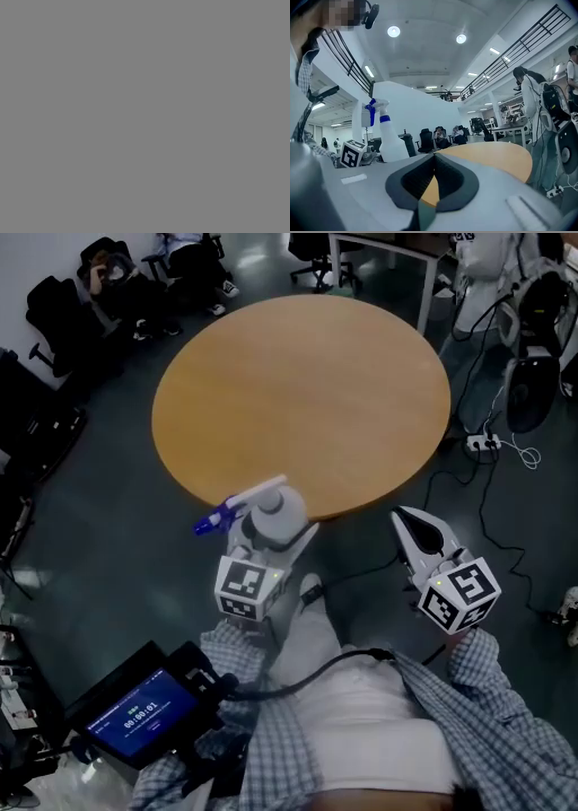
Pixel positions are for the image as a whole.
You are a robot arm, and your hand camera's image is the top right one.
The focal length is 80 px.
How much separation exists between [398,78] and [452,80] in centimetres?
392.8

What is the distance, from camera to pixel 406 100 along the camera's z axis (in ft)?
8.947

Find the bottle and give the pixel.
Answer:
[388,136]

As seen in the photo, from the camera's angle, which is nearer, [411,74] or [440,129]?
[440,129]

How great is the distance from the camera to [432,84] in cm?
592.0

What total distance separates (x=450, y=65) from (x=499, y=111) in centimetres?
398.5

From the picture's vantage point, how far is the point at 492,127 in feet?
13.563

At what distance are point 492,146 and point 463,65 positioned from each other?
4.816 meters

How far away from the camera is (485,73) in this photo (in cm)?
299.3

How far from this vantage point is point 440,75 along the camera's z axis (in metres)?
5.070

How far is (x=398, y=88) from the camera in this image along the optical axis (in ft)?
9.032

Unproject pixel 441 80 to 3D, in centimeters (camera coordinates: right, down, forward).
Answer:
(52.9, -270.9, 557.7)

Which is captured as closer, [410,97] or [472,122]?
[410,97]

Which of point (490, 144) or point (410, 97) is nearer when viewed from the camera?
point (490, 144)

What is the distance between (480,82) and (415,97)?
3.608 meters

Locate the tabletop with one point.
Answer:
[492,159]

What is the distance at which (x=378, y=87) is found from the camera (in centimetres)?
255.3

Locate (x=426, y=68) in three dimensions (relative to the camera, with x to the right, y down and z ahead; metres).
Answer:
(-0.473, -3.015, 4.502)

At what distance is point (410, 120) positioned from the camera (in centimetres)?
258.5
